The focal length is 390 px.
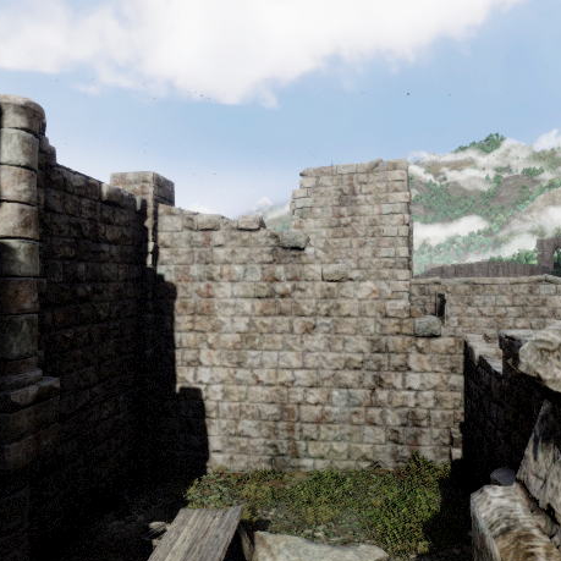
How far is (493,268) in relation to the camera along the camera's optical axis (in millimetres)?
37240

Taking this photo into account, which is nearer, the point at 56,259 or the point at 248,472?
the point at 56,259

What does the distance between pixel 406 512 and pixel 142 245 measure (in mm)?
9228

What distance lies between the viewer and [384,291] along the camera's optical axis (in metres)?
10.2

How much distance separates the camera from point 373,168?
1494cm

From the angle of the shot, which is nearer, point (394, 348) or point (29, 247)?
point (29, 247)

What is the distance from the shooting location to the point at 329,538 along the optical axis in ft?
24.2

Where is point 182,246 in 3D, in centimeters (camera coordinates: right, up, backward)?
(-274, 97, -1143)

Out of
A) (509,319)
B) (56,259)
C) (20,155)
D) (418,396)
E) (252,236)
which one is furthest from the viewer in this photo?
(509,319)

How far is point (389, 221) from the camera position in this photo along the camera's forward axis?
14703 millimetres

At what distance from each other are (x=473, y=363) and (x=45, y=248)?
9.46 metres

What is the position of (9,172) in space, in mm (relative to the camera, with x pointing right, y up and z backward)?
(-4421, 1765, -6864)

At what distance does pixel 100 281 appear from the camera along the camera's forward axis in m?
9.71

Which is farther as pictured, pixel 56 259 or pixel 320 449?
pixel 320 449

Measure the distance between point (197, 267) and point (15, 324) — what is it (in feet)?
16.7

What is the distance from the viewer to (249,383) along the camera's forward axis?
10.8m

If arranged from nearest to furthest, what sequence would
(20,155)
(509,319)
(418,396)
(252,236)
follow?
(20,155), (418,396), (252,236), (509,319)

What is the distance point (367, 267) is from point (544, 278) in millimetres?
6535

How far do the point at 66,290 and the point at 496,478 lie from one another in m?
8.69

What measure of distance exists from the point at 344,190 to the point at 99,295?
31.8ft

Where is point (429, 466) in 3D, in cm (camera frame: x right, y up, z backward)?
(379, -470, -956)

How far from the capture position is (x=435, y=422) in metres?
9.86

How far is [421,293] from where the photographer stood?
15278 mm
